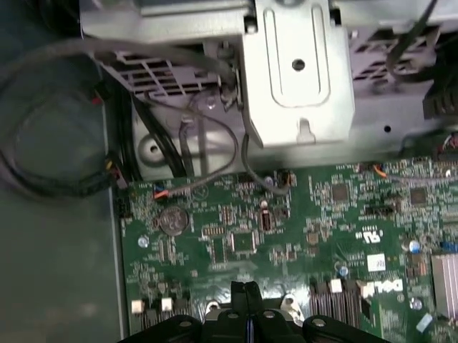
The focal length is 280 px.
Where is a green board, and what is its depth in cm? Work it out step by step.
Location: (344, 217)
Endpoints: (122, 244), (430, 255)
Size in the image = sqrt((430 - 122)**2 + (255 - 244)**2) = 308 px
True size ~ 22.7 cm
Distance = focal length * true size / size in the image = 280 * 22.7 / 308 = 20.6 cm
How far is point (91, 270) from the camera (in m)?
0.17
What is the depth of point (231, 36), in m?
0.13
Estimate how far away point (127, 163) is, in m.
0.22
